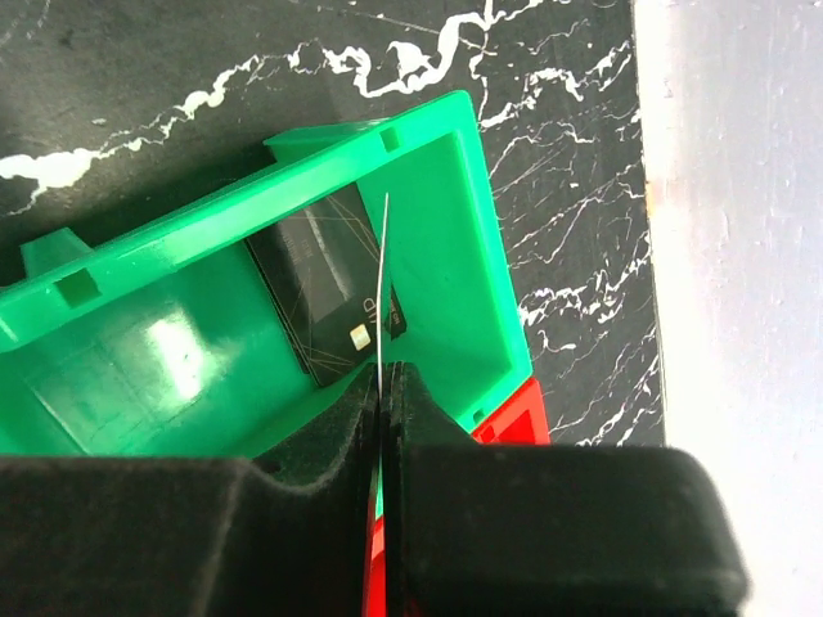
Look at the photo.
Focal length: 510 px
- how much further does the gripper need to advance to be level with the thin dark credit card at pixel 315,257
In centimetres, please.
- 7.6 centimetres
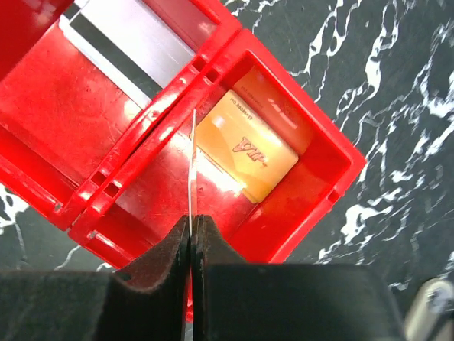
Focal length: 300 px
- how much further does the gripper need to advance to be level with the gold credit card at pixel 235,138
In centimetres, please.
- 11.0 centimetres
